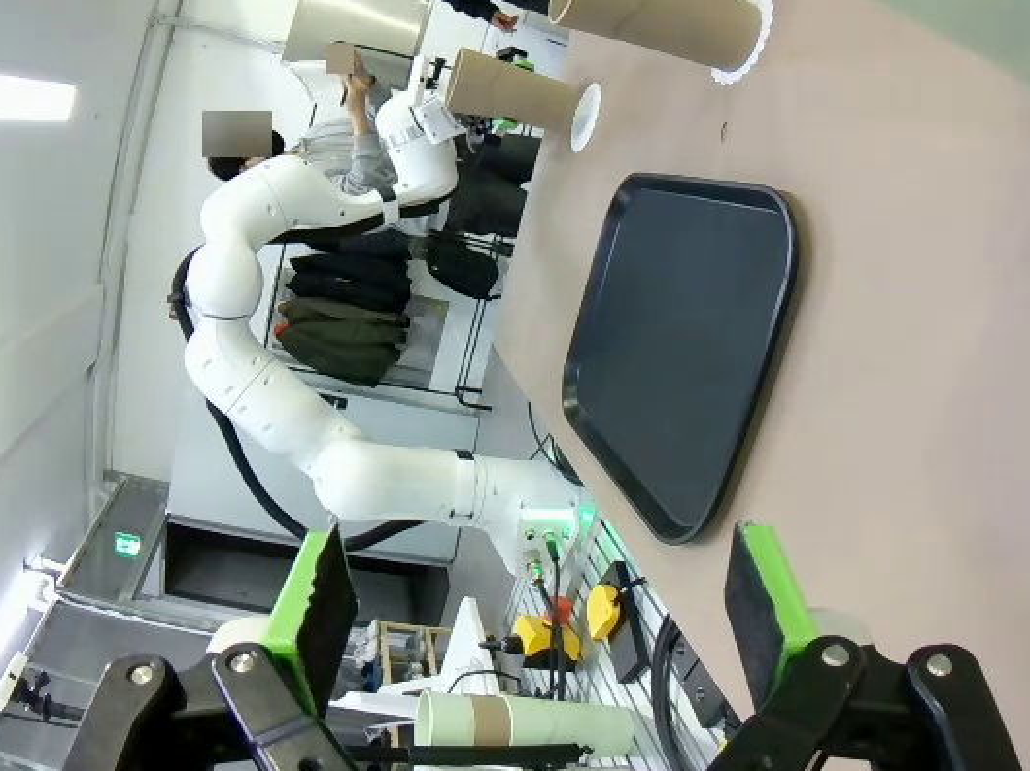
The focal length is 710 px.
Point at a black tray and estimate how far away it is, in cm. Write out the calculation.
Position in the image: (696, 257)
Edge pixels: (631, 502), (718, 183)
Span in pixels = √((718 − 631)² + (502 − 183)²) = 331 px
Physical span ≈ 26.4 cm
Distance from the camera = focal length × physical span / span in pixels = 710 × 26.4 / 331 = 56.6 cm
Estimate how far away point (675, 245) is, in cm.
59.5
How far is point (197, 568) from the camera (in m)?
5.056
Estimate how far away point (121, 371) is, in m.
4.049
